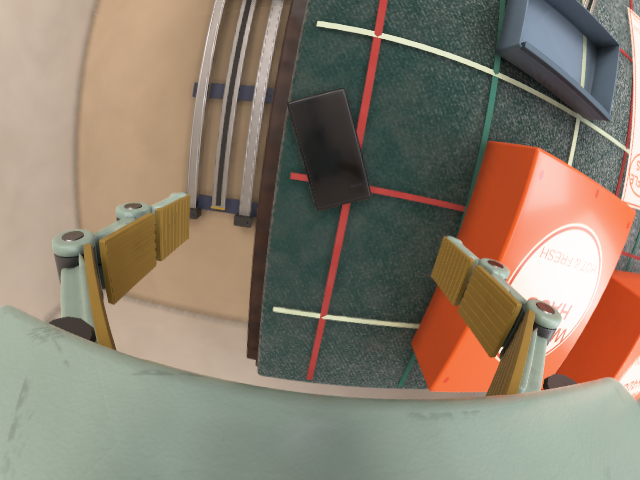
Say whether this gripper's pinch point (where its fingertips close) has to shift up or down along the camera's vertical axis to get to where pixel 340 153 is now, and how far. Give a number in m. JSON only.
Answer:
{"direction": "up", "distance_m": 0.109}

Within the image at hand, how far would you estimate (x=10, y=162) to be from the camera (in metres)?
0.66

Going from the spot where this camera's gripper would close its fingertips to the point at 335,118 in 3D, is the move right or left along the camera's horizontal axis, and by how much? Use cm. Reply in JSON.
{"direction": "right", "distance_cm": 2.3}

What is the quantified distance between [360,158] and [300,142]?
3.16 inches

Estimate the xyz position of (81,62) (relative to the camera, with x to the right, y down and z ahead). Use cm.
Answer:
(-109.2, -81.3, 89.1)

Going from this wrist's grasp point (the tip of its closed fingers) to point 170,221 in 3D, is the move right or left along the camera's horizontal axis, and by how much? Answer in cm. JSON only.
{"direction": "left", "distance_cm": 8.6}

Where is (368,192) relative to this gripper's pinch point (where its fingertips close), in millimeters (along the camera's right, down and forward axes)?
(68, -61, 193)

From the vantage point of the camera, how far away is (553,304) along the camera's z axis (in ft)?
1.09

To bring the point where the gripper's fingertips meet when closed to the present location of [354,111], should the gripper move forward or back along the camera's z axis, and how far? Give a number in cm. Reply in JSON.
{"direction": "forward", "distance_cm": 16.3}

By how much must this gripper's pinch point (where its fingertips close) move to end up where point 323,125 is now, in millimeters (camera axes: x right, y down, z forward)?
(7, -143, 162)

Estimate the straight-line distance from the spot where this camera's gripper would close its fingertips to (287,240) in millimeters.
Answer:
229

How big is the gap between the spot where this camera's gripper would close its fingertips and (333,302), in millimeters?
281

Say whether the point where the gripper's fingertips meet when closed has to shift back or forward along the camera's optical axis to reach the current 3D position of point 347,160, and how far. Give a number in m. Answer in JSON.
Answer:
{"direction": "forward", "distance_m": 0.178}

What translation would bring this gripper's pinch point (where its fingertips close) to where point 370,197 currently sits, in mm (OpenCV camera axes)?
(71, -55, 197)

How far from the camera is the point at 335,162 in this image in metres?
0.38

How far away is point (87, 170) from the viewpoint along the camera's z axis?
1.09 meters

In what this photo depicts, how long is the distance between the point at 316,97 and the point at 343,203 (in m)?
0.14

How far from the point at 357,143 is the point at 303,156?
7.2cm

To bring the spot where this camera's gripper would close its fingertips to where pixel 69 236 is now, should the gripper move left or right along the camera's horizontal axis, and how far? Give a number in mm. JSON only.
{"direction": "left", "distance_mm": 103}

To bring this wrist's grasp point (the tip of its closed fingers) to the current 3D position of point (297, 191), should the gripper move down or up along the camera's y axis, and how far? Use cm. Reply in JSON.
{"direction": "up", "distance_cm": 6.3}
